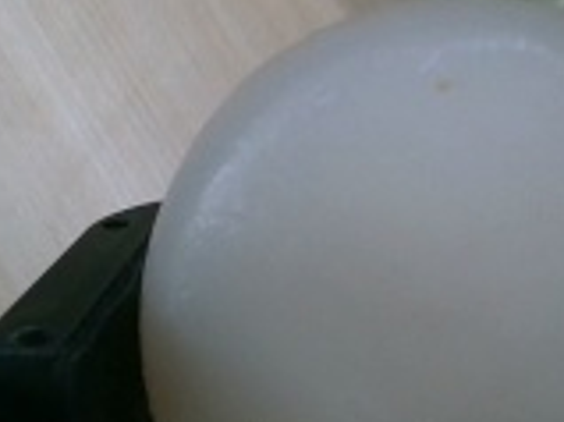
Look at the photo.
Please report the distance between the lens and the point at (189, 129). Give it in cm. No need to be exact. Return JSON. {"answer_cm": 19}
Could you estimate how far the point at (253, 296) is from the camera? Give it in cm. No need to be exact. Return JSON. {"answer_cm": 7}
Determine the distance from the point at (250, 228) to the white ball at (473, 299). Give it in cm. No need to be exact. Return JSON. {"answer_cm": 2}
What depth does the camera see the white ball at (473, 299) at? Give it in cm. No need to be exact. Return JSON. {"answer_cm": 7}
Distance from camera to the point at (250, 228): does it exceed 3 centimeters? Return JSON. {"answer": true}
